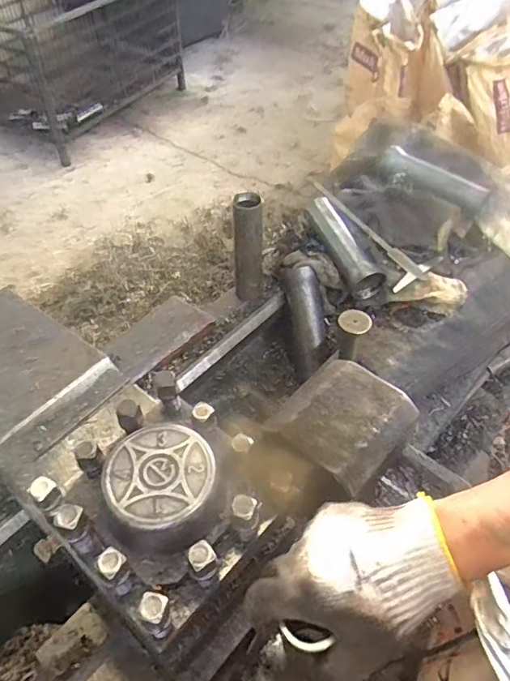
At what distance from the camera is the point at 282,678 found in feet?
1.503

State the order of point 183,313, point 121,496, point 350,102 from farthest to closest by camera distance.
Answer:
point 350,102 → point 183,313 → point 121,496

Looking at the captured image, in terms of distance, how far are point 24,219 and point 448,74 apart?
1807 mm

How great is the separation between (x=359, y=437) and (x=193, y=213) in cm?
189.3

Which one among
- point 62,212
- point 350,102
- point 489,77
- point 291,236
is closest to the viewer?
point 291,236

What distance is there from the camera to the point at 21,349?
67.0cm

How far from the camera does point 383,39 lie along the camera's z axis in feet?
5.890

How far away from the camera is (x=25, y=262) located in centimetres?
212.6

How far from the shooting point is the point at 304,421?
0.543 meters

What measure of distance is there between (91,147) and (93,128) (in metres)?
0.127

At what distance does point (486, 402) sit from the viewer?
3.458 feet

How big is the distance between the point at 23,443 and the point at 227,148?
89.73 inches

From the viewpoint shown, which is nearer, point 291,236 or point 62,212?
point 291,236

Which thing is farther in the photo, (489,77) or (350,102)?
(350,102)

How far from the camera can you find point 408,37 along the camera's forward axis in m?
1.839

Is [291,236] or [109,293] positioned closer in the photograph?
[291,236]

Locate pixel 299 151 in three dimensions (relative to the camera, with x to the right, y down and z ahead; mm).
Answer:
(224, -962, 2641)

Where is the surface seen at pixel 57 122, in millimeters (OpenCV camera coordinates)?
(-929, -1020, 2436)

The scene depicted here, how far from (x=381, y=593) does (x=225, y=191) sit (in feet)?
7.208

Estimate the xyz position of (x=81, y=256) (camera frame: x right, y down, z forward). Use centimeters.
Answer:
(-69.6, -33.6, 208.1)

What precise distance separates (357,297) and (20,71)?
223.2 cm

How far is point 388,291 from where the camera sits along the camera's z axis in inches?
31.03

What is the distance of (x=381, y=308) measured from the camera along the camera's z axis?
80.5 cm
